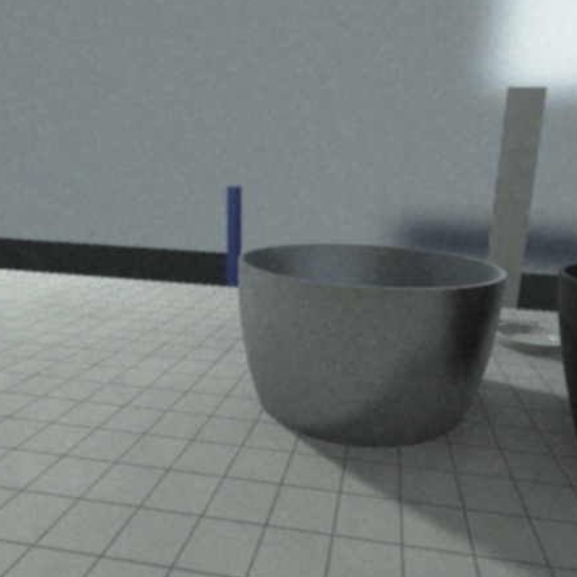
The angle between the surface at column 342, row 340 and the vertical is 4°.
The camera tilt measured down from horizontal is 13°.
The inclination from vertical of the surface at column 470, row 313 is 2°.
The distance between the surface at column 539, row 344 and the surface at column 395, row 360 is 20.7 cm.
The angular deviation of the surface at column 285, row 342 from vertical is 5°.
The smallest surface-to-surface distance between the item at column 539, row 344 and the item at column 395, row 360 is 8.7 cm.
